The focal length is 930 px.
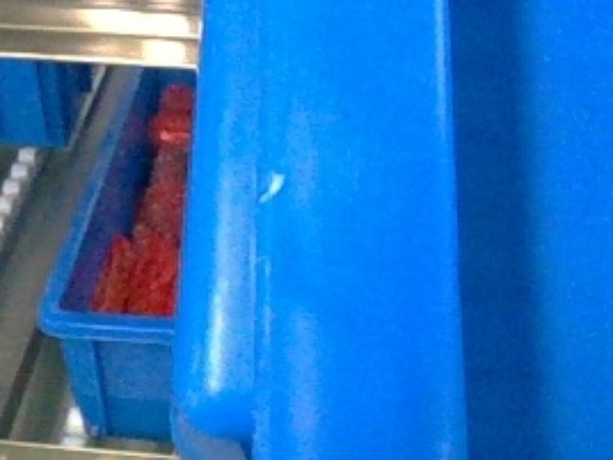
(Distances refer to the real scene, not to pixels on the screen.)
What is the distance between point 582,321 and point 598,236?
0.075 ft

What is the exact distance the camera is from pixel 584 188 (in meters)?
0.24

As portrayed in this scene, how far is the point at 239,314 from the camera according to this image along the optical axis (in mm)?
72

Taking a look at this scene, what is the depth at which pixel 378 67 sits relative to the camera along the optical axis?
0.07 meters

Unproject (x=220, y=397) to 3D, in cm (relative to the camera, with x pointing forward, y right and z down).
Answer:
(7.0, -0.7, 1.3)

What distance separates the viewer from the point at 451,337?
68mm

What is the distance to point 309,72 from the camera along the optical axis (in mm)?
74

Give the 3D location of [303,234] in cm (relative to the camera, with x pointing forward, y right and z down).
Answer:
(7.0, 0.0, 0.0)

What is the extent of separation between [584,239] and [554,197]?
0.01 metres

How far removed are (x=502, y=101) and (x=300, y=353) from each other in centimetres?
18.8

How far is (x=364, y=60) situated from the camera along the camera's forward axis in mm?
75

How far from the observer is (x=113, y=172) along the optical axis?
91.6 centimetres

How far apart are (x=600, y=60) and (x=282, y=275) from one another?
0.20 m

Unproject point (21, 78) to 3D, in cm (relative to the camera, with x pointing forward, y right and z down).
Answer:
(105.4, -32.6, -17.2)

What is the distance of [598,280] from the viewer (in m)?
0.23

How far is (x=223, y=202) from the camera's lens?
7.5 cm
